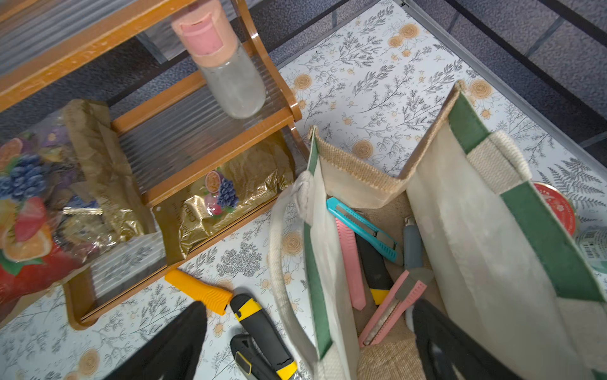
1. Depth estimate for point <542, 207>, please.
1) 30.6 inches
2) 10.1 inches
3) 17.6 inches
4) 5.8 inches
4
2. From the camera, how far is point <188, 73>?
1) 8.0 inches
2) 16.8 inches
2
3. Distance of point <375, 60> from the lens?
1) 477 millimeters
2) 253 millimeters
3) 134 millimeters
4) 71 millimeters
1
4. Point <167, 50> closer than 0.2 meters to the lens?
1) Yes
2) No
2
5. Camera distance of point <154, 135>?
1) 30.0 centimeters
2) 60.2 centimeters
1
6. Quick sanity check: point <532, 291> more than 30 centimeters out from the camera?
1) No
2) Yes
1
